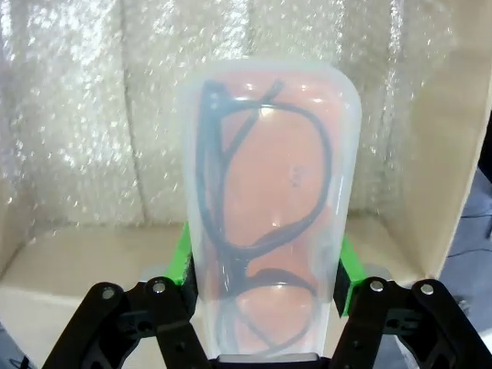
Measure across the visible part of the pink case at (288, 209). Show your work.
True size ≈ 5.6 cm
Opposite edges: (188, 206), (346, 211)
Size in the image = √((346 − 188)² + (211 − 206)²) = 158 px
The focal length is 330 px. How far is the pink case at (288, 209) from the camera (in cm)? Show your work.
Distance = focal length × true size ÷ size in the image = 330 × 5.6 ÷ 158 = 11.7 cm
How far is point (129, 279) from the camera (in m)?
0.22
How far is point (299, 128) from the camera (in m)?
0.11
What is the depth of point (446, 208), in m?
0.21
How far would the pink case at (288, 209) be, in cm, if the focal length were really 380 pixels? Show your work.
Distance = focal length × true size ÷ size in the image = 380 × 5.6 ÷ 158 = 13.5 cm
